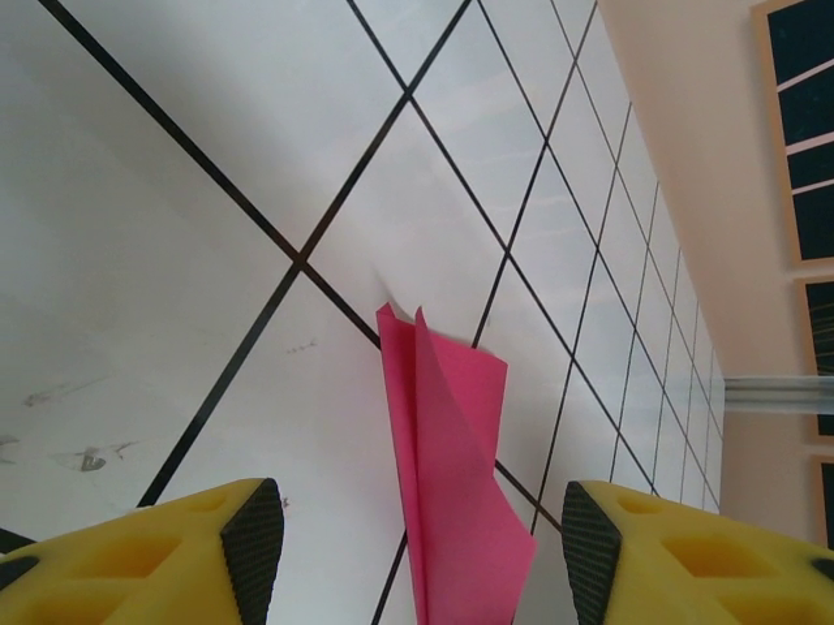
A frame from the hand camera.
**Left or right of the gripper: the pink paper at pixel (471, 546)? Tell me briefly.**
Going by the photo, right.

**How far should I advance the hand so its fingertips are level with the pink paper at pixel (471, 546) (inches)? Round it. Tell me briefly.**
Still 3 inches.

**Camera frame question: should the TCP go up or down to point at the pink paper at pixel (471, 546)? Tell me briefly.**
Shift down.

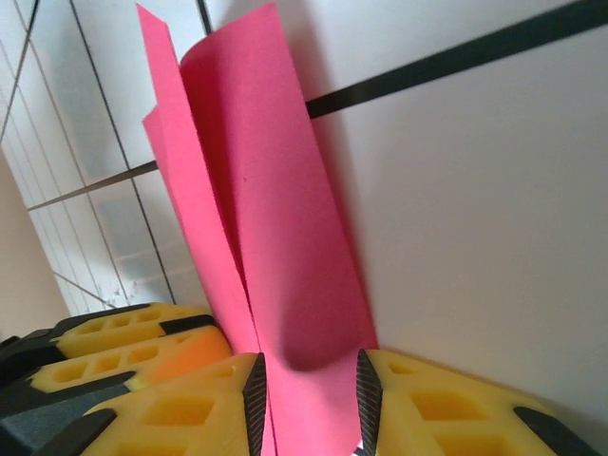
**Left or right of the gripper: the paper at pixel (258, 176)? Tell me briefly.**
Going by the photo, left.

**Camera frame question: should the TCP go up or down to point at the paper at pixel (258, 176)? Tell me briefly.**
Shift up.

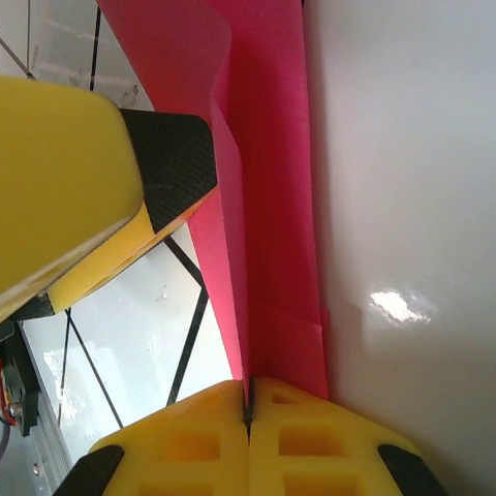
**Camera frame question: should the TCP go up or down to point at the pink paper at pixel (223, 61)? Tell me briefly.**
Shift up.

